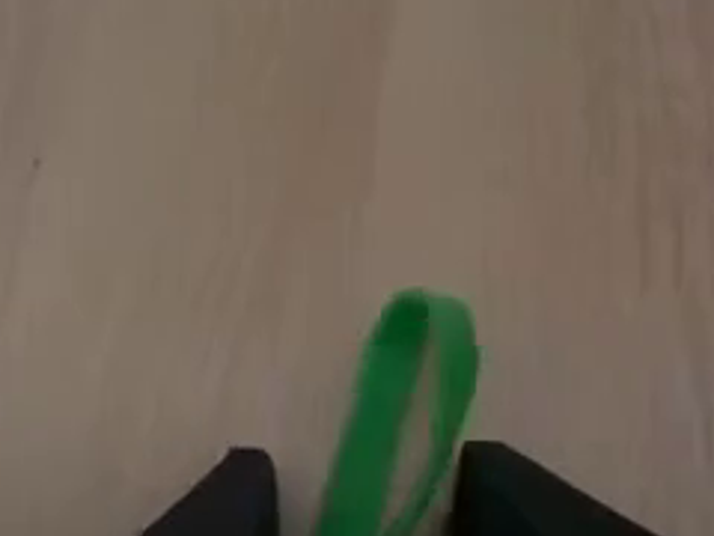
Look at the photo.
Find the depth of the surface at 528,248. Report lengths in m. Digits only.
0.120

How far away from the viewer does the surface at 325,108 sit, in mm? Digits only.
122

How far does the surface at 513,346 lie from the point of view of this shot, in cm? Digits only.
11.5

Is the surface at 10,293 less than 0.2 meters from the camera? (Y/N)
Y

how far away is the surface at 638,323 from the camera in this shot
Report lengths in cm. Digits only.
11.9

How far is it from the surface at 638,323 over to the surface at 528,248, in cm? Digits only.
1.6

